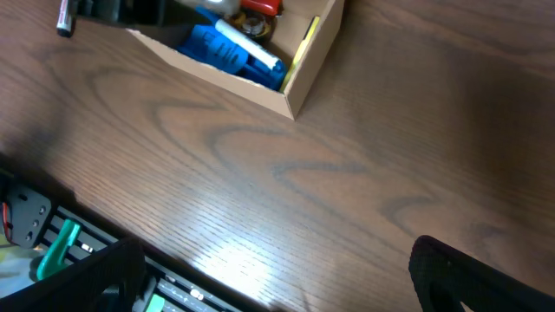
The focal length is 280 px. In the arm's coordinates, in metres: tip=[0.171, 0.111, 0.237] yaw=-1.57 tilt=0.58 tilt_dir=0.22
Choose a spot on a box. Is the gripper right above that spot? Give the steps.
Box: at (284, 103)
Where the gripper would land: (304, 211)
Offset right in the image ≈ -0.017 m
Offset up in the image ≈ 0.111 m
Image right, in the arm's axes = (cos(yaw), sin(yaw)) = (cos(-1.57), sin(-1.57)) = (0.001, -1.000)
Image up, in the arm's axes = (-sin(yaw), cos(yaw)) = (1.000, 0.001)
Move = offset right · image right + offset up · image up = -0.017 · (0.001, -1.000) + 0.111 · (1.000, 0.001) = (0.111, 0.017) m
Target = tip + move = (0.171, 0.111) + (0.111, 0.017) = (0.282, 0.128) m
Distance to move = √(0.111² + 0.017²) = 0.112 m
Lined up (within 0.02 m)? 0.112 ≥ 0.02, so no
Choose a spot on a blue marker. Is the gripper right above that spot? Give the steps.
Blue marker: at (261, 55)
Where the gripper would land: (304, 211)
Offset right in the image ≈ -0.047 m
Offset up in the image ≈ 0.178 m
Image right, in the arm's axes = (cos(yaw), sin(yaw)) = (cos(-1.57), sin(-1.57)) = (0.001, -1.000)
Image up, in the arm's axes = (-sin(yaw), cos(yaw)) = (1.000, 0.001)
Move = offset right · image right + offset up · image up = -0.047 · (0.001, -1.000) + 0.178 · (1.000, 0.001) = (0.178, 0.047) m
Target = tip + move = (0.171, 0.111) + (0.178, 0.047) = (0.349, 0.158) m
Distance to move = √(0.178² + 0.047²) = 0.184 m
Lined up (within 0.02 m)? 0.184 ≥ 0.02, so no
